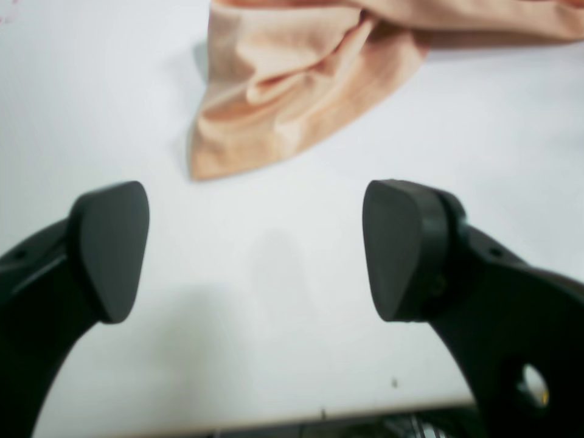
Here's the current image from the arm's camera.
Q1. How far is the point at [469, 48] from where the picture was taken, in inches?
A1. 8.8 inches

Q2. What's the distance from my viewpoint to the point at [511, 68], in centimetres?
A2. 21.4 centimetres

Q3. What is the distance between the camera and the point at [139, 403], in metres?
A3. 0.159 metres

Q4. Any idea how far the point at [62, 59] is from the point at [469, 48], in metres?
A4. 0.318 metres

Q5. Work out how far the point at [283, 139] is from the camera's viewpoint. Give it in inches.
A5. 8.2 inches

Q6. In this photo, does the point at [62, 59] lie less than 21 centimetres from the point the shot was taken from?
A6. no

